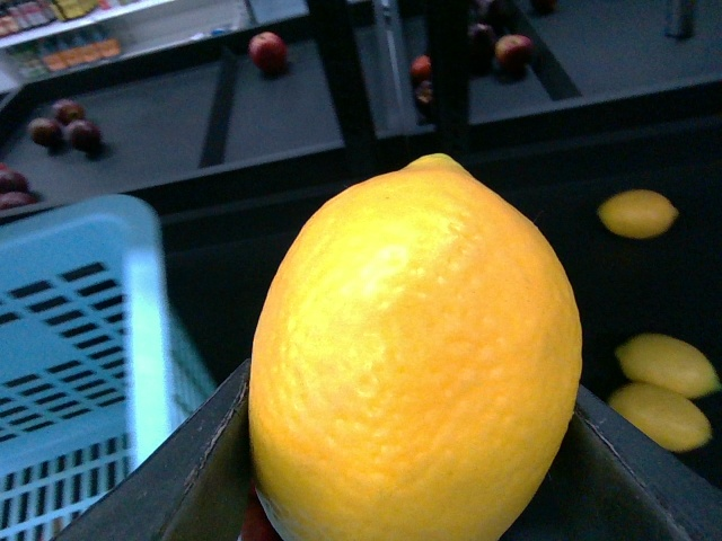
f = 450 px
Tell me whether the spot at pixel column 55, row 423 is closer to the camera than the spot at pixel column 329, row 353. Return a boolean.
False
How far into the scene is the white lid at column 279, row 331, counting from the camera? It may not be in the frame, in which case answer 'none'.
none
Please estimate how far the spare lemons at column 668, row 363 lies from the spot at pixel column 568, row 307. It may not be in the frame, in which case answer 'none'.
~0.464 meters
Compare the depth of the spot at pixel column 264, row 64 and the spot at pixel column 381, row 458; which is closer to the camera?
The closer one is the spot at pixel column 381, row 458.
